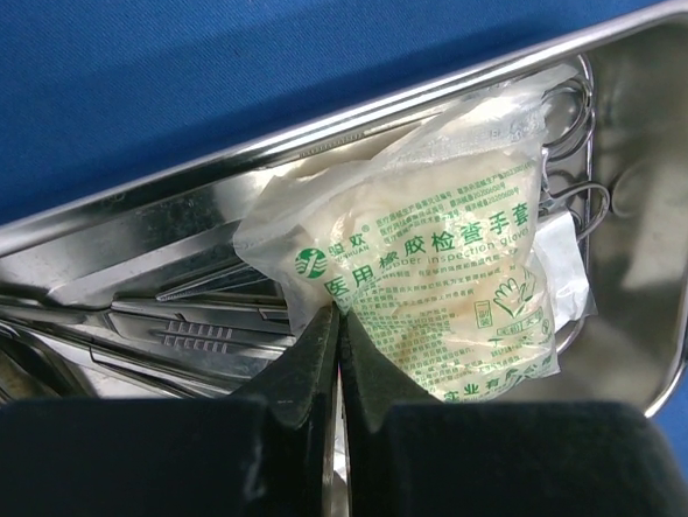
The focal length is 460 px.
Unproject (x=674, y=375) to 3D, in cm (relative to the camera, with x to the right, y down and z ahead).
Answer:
(13.0, 4.6, 17.8)

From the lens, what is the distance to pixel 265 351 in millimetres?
157

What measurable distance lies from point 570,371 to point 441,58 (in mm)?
152

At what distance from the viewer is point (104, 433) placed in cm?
3.2

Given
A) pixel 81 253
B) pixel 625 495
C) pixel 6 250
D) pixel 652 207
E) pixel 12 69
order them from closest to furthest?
pixel 625 495 → pixel 6 250 → pixel 12 69 → pixel 81 253 → pixel 652 207

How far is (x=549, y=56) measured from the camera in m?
0.10

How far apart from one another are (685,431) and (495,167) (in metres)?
0.28

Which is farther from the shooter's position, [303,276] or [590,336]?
[590,336]

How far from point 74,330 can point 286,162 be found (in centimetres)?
8.0

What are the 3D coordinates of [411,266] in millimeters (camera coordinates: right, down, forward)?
(19, 2, 130)

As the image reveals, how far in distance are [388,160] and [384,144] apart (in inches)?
0.40

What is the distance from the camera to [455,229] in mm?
127

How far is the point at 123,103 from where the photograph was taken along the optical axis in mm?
114

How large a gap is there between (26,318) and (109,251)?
0.03m

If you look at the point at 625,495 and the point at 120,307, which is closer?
the point at 625,495

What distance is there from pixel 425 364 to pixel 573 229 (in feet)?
0.26

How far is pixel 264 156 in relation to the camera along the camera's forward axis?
0.09 m

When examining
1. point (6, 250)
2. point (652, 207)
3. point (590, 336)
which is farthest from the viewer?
point (590, 336)

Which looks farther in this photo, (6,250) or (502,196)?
(502,196)

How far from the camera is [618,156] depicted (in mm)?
165

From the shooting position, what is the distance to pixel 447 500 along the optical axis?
0.097 feet

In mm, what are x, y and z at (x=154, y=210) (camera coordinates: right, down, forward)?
(-53, -13, 128)

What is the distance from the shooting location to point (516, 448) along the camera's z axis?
0.104 feet
